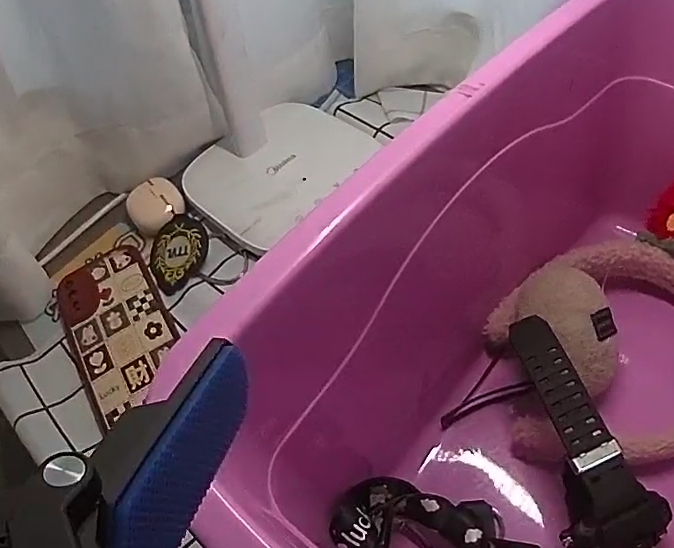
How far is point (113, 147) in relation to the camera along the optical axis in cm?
48.0

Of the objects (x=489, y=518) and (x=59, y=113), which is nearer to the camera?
(x=489, y=518)

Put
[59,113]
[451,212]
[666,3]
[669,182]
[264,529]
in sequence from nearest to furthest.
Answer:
[264,529] < [451,212] < [666,3] < [669,182] < [59,113]

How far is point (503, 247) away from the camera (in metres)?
0.316

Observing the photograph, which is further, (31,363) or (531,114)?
(31,363)

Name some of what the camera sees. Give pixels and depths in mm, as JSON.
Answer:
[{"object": "pink plastic tub", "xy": [426, 152], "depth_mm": 227}, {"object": "black patterned bow clip", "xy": [454, 533], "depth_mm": 284}, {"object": "white desk lamp", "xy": [285, 163], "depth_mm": 487}, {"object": "black watch", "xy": [585, 443], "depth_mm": 258}, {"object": "patterned phone case", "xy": [115, 343], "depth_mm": 415}]

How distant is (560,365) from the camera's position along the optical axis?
28.4 cm

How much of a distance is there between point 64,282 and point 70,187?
0.090m

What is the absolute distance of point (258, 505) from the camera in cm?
19.6

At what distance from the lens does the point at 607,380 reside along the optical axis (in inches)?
12.28

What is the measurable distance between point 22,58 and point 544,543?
1.544ft

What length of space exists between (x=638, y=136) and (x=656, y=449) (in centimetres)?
19.7

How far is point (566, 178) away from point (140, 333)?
30.1 centimetres

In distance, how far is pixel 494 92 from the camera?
244 millimetres

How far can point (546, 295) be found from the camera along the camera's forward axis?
0.320 m

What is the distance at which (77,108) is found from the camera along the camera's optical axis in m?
0.452

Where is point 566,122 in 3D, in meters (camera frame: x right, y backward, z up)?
(0.123, -0.308, 0.081)

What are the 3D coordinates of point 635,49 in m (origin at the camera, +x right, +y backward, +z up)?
(0.173, -0.312, 0.130)
